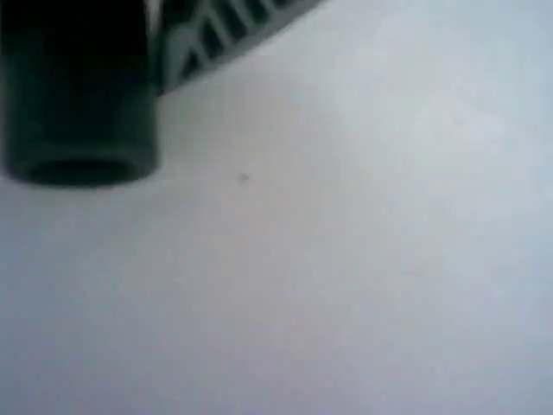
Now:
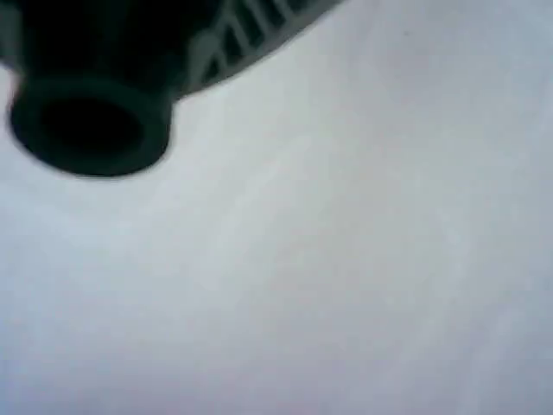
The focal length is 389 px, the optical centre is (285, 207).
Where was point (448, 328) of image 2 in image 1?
out of view
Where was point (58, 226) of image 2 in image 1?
out of view
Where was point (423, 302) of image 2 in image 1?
out of view
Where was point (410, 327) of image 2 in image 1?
out of view
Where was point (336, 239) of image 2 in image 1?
out of view
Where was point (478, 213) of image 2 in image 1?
out of view
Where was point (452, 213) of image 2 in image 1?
out of view
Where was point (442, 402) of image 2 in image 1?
out of view
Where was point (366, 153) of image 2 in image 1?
out of view
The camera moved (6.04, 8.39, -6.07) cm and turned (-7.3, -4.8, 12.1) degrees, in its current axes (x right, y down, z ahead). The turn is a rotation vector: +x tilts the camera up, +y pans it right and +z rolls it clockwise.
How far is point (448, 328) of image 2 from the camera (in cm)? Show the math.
Match in image 1: out of view, so can't triangulate
Depth ≈ 24.0 cm
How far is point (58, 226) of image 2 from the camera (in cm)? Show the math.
Match in image 1: out of view, so can't triangulate
Depth ≈ 21.8 cm
